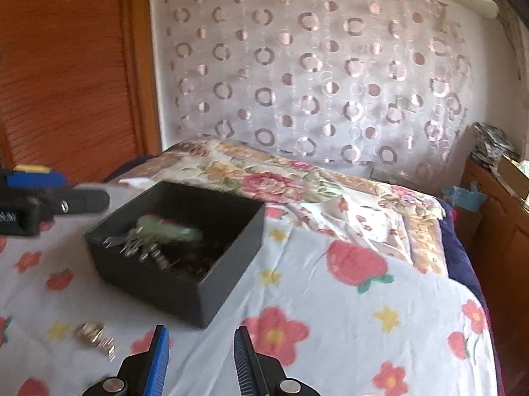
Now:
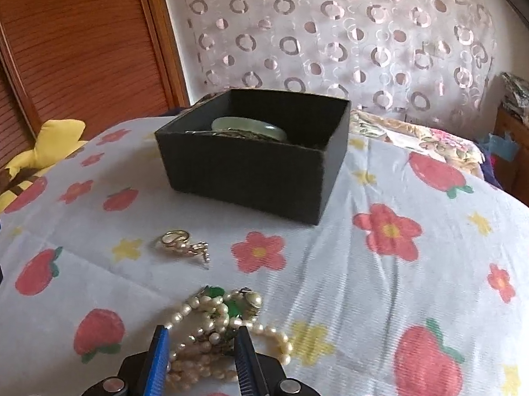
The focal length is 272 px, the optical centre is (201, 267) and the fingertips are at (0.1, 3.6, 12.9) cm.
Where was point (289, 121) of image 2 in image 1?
[208, 218]
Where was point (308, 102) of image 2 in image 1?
[226, 203]
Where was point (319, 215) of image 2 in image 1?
[206, 323]
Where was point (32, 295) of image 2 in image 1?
out of view
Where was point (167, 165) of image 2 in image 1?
[93, 262]
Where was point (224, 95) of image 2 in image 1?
[154, 189]
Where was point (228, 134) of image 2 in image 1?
[139, 247]
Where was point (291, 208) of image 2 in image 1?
[186, 314]
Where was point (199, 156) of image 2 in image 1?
[113, 264]
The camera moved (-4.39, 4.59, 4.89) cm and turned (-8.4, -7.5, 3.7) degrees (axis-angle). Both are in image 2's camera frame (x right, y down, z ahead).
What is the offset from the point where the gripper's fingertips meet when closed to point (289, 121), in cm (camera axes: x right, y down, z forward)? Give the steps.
In image 1: (208, 218)
Lens distortion: too large to triangulate
Depth: about 22.6 cm
Right of the camera: about 8.6 cm
Down from the camera: about -14.3 cm
From the fingertips = (right, down, depth) - fingertips = (8.6, -14.3, 22.6) - (0.1, 3.6, 12.9) = (8.5, -17.9, 9.7) cm
Between the fingers? no
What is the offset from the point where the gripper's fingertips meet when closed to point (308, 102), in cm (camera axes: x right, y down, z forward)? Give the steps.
In image 1: (226, 203)
Lens distortion: too large to triangulate
Depth: about 20.4 cm
Right of the camera: about 10.0 cm
Down from the camera: about -15.4 cm
From the fingertips = (right, down, depth) - fingertips = (10.0, -15.4, 20.4) - (0.1, 3.6, 12.9) = (9.9, -19.0, 7.5) cm
Between the fingers? no
